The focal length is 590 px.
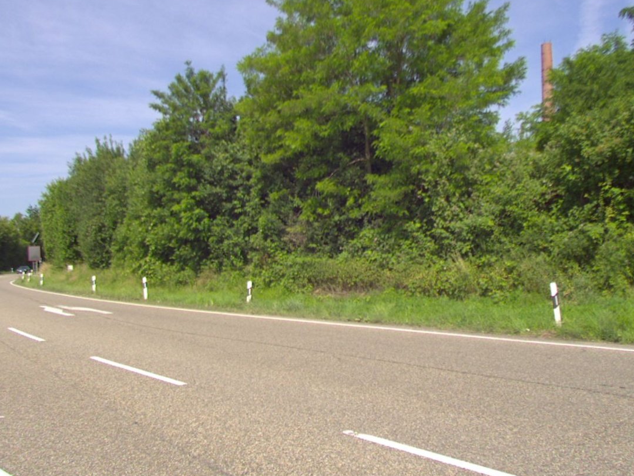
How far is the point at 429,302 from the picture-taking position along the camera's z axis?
15923 mm

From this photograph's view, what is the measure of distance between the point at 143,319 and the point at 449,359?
10812 millimetres

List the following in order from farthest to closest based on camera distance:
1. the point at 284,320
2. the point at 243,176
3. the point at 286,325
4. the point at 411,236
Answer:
the point at 243,176, the point at 411,236, the point at 284,320, the point at 286,325

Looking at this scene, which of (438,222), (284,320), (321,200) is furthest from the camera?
(321,200)

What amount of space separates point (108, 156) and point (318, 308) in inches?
1216

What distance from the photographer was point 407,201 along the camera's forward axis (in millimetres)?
19522

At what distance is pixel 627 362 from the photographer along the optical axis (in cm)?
875

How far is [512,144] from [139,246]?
864 inches

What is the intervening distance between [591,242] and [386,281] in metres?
5.99

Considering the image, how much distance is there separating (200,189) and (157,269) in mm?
6101

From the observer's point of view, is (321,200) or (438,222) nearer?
(438,222)

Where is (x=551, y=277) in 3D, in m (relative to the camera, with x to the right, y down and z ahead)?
(5.73, 0.94, 14.61)

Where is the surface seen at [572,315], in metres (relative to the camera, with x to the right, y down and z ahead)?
(5.16, 1.54, 12.10)

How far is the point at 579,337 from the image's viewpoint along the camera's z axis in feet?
36.4

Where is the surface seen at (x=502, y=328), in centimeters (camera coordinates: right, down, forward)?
(382, 181, 1225)

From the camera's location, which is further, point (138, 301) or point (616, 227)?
point (138, 301)

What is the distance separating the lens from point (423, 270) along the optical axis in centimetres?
1770

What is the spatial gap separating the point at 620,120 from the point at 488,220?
385 centimetres

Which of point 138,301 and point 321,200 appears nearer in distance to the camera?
point 321,200

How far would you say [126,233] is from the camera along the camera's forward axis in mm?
34137

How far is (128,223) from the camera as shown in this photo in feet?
111

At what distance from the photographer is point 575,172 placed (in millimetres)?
15284

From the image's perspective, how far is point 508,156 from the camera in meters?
17.4
